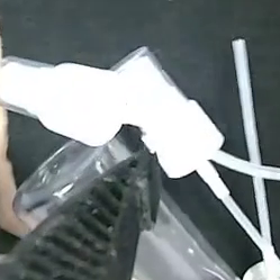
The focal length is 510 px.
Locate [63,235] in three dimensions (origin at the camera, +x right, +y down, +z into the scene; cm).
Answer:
(-1.5, 1.9, 10.4)

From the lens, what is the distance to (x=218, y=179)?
7.43 inches

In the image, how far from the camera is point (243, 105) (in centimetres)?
18.0

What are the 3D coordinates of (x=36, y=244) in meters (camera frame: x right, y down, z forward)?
(-0.019, 0.020, 0.102)

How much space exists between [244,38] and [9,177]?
10.3 cm

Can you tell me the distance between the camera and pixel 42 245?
10.2 centimetres

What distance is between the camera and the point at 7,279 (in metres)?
0.094

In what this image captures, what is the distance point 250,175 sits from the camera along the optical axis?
19.1 centimetres

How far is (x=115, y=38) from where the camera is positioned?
0.173 metres

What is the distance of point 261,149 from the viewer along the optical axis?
0.611 ft

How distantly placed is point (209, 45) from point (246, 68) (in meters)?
0.016

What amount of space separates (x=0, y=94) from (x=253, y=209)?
0.337 feet

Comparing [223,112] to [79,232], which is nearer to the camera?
[79,232]

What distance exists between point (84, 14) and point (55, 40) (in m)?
0.014

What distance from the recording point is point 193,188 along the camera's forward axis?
7.71 inches

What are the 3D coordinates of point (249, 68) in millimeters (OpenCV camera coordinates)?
(38, -25, 173)

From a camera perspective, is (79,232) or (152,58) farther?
(152,58)

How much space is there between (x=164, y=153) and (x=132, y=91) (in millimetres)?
22

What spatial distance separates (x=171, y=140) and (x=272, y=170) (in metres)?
0.051

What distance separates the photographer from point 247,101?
17.9 cm

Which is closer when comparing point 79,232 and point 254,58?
point 79,232
